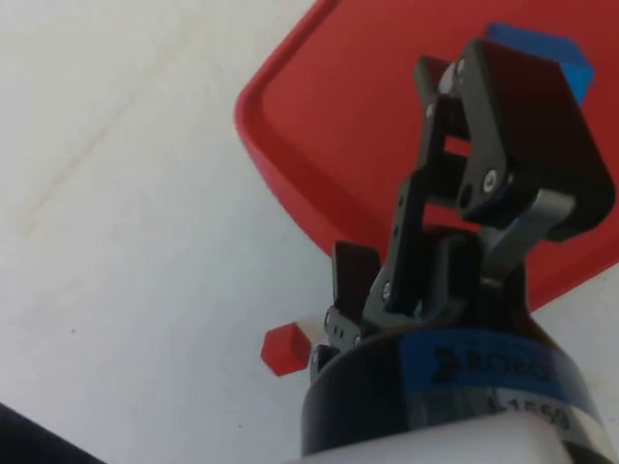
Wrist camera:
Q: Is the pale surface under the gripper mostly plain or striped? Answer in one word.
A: Plain
Q: is the red tray at (368, 135) closer than 60 cm to the camera
A: yep
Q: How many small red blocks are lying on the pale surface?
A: Just one
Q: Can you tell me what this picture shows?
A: A black robot gripper is seen up close above a pale surface, with a red tray, a blue block in the tray and a small red block outside it.
